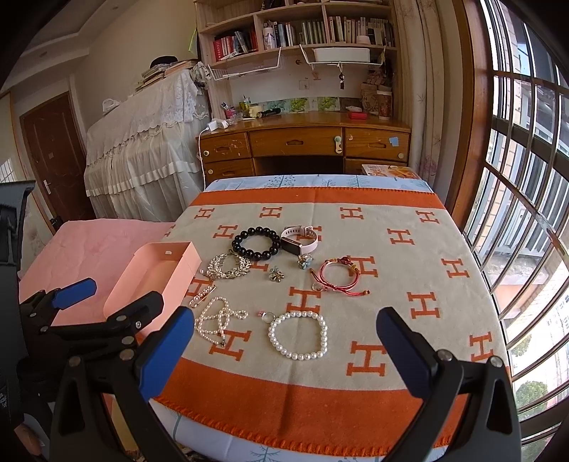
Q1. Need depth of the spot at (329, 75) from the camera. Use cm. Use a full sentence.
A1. From where the picture was taken, the spot at (329, 75) is about 112.0 cm away.

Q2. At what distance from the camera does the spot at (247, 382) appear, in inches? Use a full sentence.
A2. Looking through the camera, the spot at (247, 382) is about 8.4 in away.

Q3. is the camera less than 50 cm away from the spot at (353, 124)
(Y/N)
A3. N

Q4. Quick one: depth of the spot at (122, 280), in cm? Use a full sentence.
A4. Relative to the camera, the spot at (122, 280) sits at a depth of 31.2 cm.

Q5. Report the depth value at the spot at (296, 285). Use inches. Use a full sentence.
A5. The camera is separated from the spot at (296, 285) by 12.4 in.

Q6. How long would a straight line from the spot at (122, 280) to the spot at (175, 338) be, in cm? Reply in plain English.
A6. Straight-line distance, the spot at (122, 280) to the spot at (175, 338): 33.3 cm.

